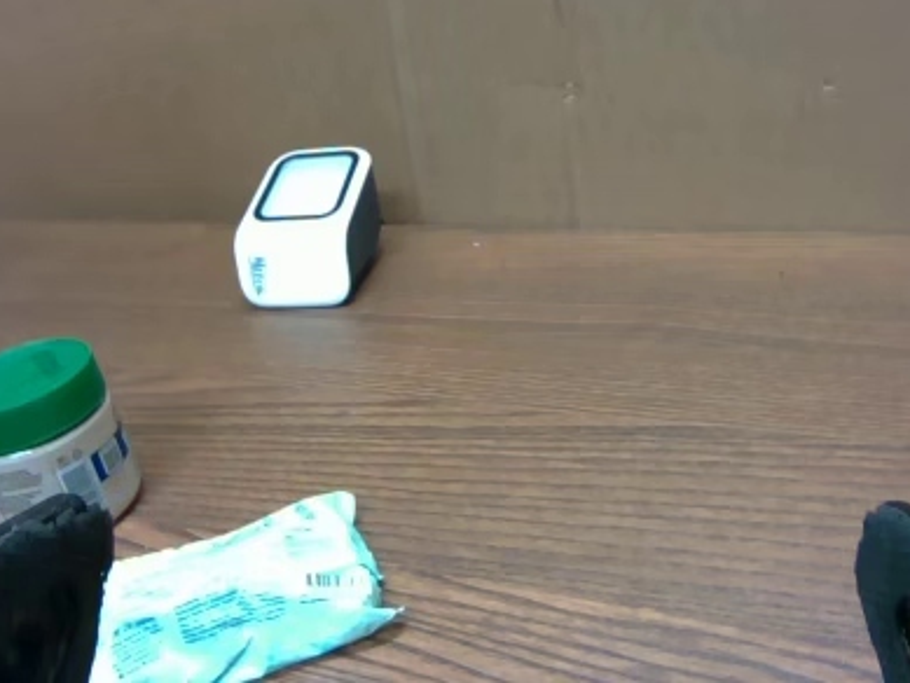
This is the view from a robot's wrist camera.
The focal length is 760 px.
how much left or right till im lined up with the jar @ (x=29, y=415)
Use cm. My estimate is 21.2 centimetres left.
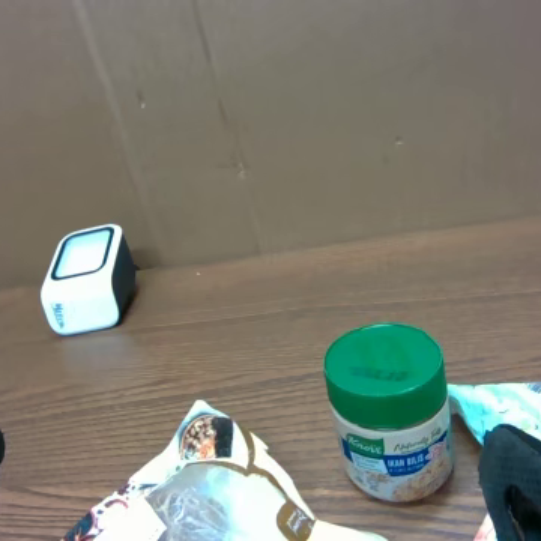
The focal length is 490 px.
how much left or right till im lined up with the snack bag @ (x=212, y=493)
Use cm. My estimate is 2.3 centimetres left.
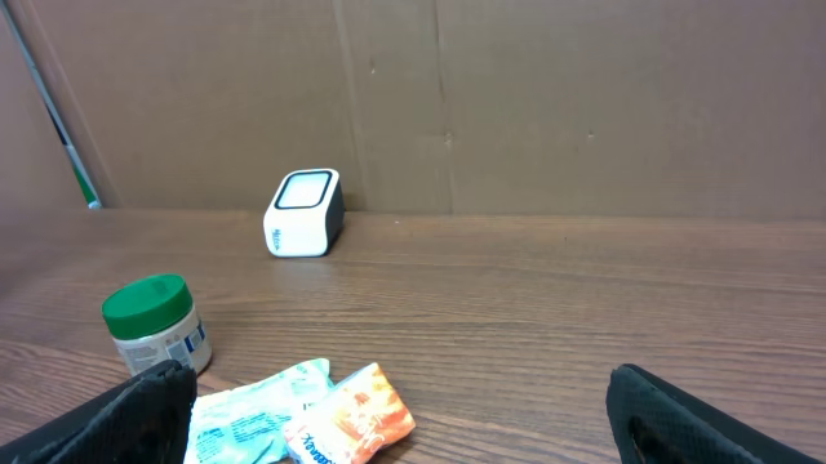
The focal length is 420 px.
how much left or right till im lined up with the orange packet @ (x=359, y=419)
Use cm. My estimate is 3.4 centimetres left.
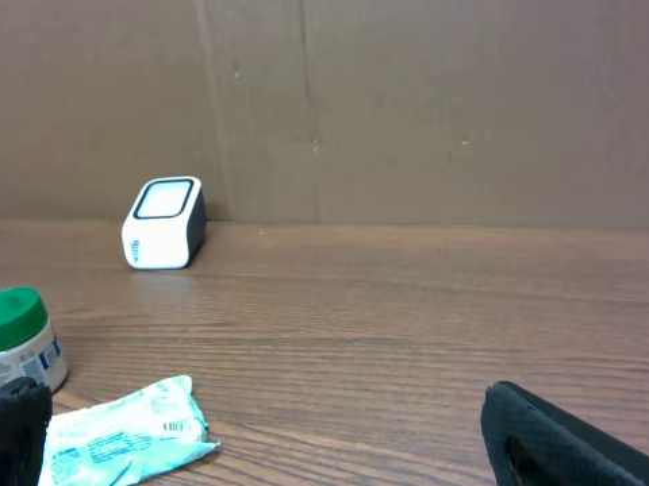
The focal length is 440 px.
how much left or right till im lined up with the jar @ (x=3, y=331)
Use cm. My estimate is 21.2 centimetres left.
